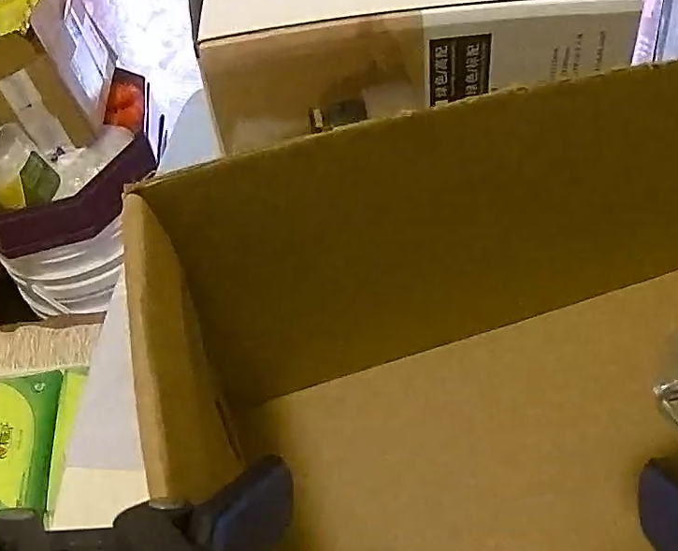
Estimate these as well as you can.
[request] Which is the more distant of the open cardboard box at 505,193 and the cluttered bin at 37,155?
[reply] the cluttered bin
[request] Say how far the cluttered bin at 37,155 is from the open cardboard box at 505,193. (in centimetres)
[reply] 69.5 centimetres
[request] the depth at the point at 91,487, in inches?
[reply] 11.3 inches
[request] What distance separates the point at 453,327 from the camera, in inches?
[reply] 11.8 inches
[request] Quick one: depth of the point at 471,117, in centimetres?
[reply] 21.7 centimetres
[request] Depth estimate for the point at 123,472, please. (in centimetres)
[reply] 28.9 centimetres
